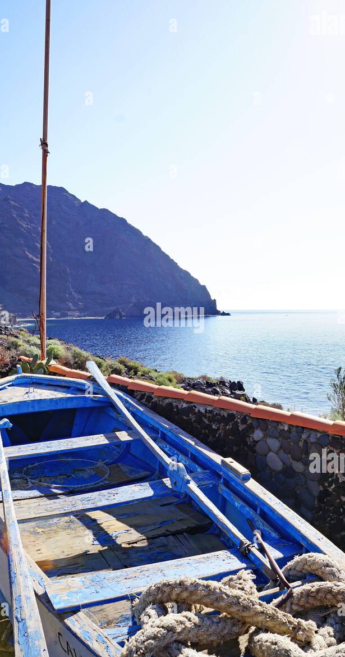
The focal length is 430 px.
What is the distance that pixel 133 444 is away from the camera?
528 cm

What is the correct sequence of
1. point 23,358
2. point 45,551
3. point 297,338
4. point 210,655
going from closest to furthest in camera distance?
point 210,655 < point 45,551 < point 23,358 < point 297,338

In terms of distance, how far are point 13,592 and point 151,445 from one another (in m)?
2.23

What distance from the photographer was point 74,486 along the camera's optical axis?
14.8 feet

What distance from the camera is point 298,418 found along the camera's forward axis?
14.4ft

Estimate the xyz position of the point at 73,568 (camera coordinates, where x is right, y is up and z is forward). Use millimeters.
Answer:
(-717, -1747, 3087)

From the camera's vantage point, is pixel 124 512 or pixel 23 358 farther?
pixel 23 358

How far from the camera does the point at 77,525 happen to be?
3.72 m

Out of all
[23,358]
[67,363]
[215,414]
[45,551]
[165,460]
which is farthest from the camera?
[67,363]

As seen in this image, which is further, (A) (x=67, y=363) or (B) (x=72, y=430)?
(A) (x=67, y=363)

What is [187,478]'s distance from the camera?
3664 millimetres

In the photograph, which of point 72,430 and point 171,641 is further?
point 72,430

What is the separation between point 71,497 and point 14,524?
36.8 inches

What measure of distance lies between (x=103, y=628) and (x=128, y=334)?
2697 inches

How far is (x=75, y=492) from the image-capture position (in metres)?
4.40

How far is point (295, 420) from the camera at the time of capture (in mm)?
4396

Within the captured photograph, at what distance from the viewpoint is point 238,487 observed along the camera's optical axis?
12.1ft

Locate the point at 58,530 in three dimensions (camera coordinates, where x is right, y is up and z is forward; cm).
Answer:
(-97, -172, 361)

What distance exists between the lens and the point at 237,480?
3737mm

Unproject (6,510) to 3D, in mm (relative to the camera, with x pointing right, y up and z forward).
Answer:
(-1137, -1247, 2926)

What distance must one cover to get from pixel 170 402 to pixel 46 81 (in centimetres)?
783

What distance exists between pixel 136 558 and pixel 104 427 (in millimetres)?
2947

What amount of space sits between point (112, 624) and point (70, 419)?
168 inches
